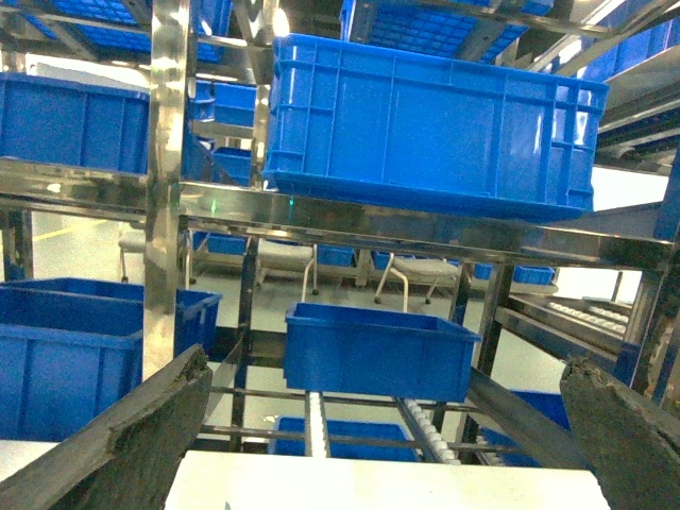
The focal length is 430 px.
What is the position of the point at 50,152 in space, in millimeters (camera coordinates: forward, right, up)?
(747, -523, 201)

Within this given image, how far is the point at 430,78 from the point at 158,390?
0.501 metres

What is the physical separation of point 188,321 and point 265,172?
56.4cm

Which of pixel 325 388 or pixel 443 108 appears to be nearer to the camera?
pixel 443 108

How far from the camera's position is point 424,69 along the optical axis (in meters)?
0.497

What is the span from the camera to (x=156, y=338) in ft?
1.743

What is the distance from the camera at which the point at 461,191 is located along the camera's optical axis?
1.664 ft

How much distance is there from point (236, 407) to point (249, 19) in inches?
41.07

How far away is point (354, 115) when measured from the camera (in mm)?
492

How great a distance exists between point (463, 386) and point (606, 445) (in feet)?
3.346

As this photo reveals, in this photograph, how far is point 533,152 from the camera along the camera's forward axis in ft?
1.704

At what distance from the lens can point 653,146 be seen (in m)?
1.182

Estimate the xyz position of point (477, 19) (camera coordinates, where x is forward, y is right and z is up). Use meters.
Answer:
(0.763, 0.232, 0.443)

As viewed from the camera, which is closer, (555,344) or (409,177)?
(409,177)

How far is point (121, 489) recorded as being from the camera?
0.071 meters

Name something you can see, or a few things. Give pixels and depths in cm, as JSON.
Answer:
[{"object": "roller lanes", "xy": [320, 420], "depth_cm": 84.3}]

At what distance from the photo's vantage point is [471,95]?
0.506 m

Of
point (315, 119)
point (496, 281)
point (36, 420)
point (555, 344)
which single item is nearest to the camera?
point (315, 119)
